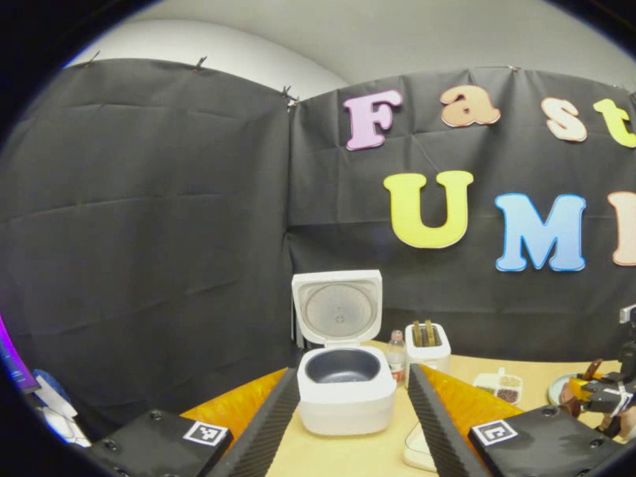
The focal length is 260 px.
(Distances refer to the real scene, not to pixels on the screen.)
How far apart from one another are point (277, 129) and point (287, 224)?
63.5cm

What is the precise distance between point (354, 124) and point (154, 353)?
1.48 metres

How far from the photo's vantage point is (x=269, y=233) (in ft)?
4.14

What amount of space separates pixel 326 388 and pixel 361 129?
121.1 cm

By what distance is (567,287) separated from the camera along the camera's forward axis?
1.896 ft

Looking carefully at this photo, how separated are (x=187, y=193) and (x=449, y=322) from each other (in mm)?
1262

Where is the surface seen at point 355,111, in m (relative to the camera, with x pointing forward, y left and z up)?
(1.145, -0.169, 0.751)

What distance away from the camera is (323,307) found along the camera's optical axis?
757mm

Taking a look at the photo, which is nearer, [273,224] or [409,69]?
[273,224]

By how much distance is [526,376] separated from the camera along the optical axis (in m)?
0.50

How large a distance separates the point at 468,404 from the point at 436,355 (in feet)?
2.19

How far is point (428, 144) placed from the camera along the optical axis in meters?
0.92

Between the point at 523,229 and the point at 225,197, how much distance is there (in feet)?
4.09

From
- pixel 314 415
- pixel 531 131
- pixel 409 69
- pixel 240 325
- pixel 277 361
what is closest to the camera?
pixel 314 415

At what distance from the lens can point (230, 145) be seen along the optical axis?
1103mm

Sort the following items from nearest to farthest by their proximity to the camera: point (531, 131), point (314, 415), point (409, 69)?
point (314, 415)
point (531, 131)
point (409, 69)

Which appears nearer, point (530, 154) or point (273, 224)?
point (530, 154)

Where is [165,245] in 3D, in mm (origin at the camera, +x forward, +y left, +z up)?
(861, 601, -18)

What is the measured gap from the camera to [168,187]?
871 mm

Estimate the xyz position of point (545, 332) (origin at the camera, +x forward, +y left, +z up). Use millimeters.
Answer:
(627, -901, -415)

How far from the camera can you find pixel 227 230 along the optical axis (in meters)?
1.09

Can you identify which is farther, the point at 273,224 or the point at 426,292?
the point at 273,224

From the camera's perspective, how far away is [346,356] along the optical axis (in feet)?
2.45
